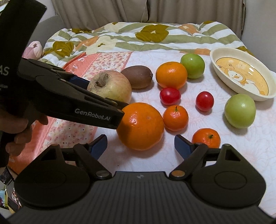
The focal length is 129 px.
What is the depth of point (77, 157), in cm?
7.6
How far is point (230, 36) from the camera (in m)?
0.706
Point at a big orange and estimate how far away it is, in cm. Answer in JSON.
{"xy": [140, 126], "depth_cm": 14.3}
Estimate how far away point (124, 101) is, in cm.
18.3
